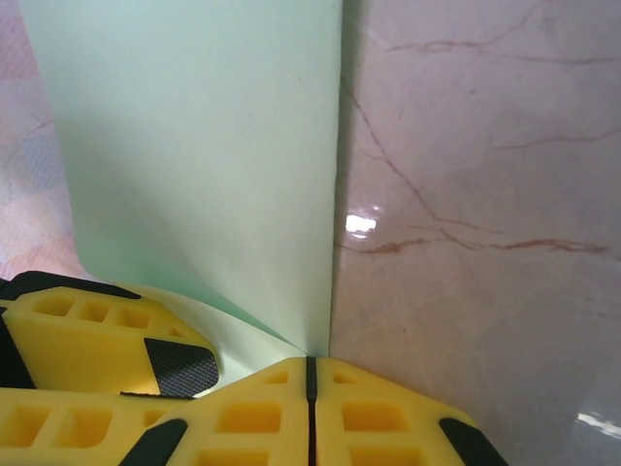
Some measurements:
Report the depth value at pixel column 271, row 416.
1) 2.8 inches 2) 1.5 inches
1
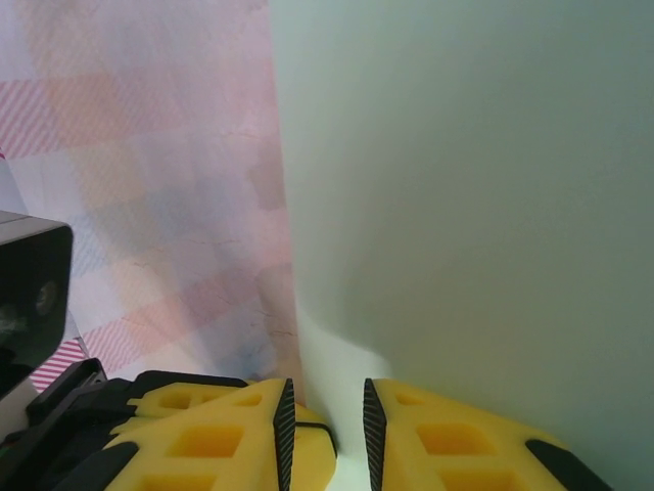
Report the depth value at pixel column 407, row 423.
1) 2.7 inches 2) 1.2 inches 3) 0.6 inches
1
